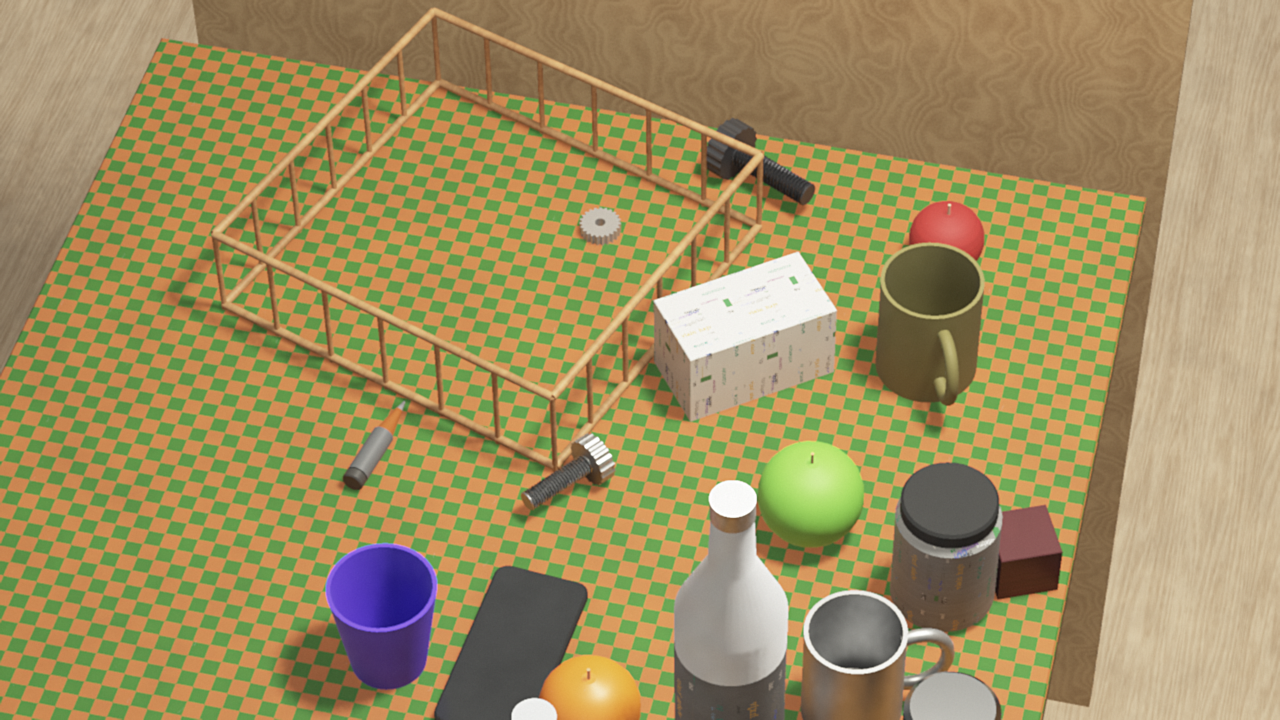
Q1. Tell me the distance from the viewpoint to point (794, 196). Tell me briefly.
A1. I'd say 2.82 meters.

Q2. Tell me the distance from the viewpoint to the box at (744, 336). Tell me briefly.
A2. I'd say 2.66 meters.

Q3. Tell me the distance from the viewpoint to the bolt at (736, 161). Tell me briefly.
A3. I'd say 2.85 meters.

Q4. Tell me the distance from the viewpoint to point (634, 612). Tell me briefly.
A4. I'd say 2.58 meters.

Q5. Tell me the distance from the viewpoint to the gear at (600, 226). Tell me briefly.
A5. I'd say 2.82 meters.

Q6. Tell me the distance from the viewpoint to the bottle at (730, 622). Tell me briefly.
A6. I'd say 2.31 meters.

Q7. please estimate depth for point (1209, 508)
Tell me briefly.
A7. About 3.70 meters.

